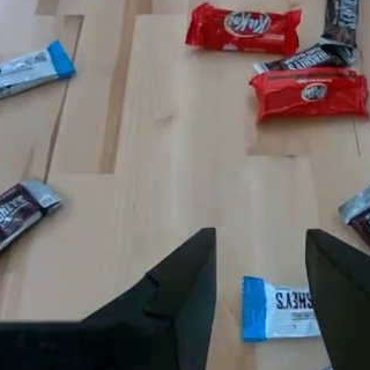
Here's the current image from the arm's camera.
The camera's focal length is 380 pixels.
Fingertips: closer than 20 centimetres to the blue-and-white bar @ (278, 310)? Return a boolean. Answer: true
